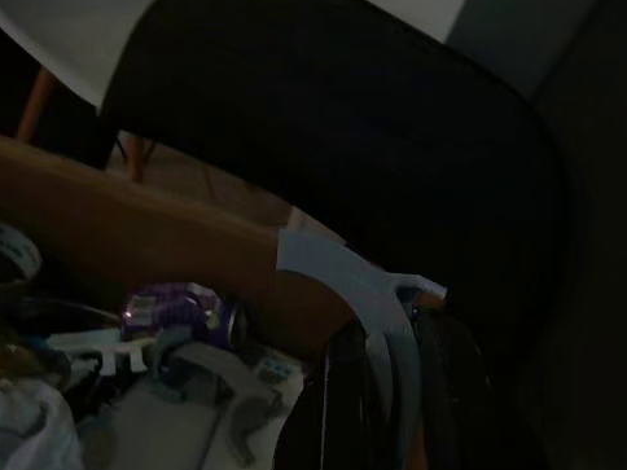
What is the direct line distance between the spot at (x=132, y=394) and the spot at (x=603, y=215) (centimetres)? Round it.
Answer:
36
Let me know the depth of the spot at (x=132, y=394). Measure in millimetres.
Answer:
385
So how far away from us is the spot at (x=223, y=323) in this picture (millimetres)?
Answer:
421
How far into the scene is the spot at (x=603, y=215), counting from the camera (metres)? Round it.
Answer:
0.37
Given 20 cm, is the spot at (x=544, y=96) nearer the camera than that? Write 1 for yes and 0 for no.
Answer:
0
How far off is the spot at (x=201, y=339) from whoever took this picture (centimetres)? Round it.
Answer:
41
